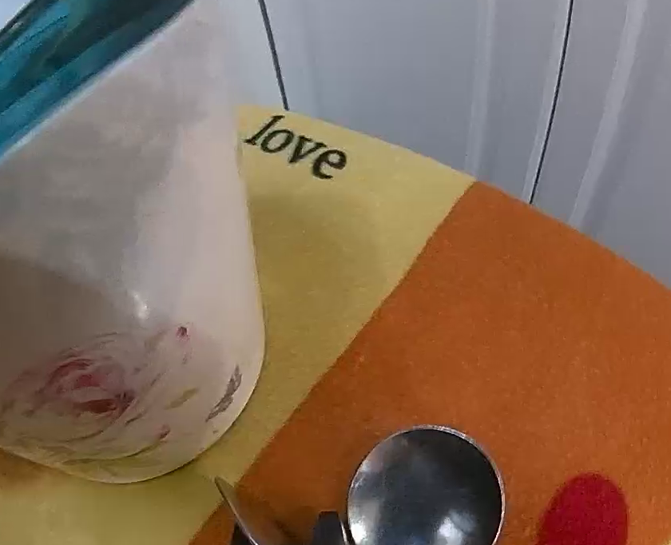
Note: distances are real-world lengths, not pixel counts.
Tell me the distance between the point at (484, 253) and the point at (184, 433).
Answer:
11.8 cm
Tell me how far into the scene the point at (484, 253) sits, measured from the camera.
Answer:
17.3 cm
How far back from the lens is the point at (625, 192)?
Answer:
53.3 cm
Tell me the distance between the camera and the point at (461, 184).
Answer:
19.7 cm
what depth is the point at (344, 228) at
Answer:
18.6 cm
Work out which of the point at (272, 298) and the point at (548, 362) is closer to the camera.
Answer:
The point at (548, 362)
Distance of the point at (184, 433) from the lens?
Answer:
11.6 cm
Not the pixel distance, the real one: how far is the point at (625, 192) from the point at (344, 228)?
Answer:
50.6 cm
